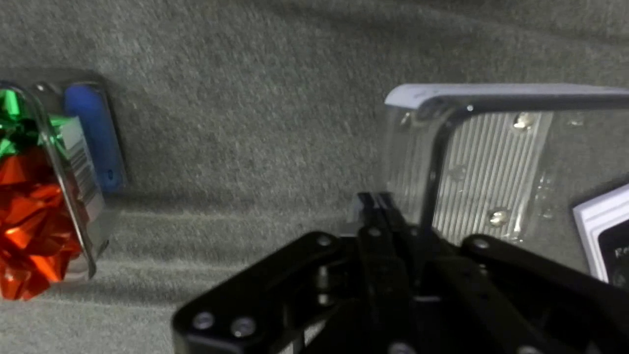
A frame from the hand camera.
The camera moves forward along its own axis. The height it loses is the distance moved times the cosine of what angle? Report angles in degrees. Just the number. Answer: 27
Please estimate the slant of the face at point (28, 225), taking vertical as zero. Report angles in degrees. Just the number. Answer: 33
